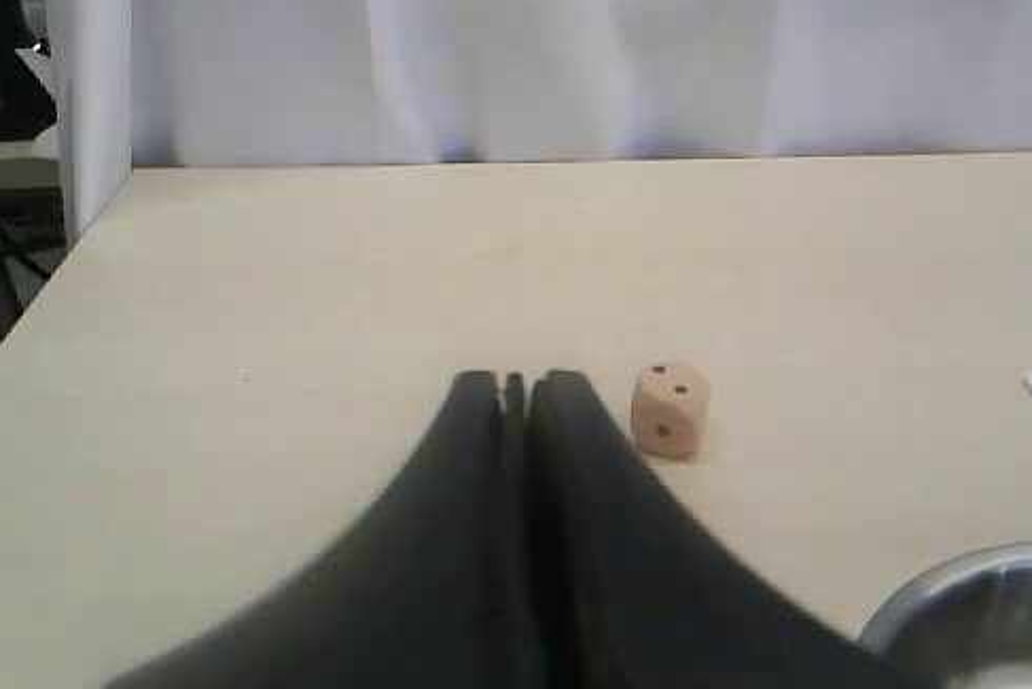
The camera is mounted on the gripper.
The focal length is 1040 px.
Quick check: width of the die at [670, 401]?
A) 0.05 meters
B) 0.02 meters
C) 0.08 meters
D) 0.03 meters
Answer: D
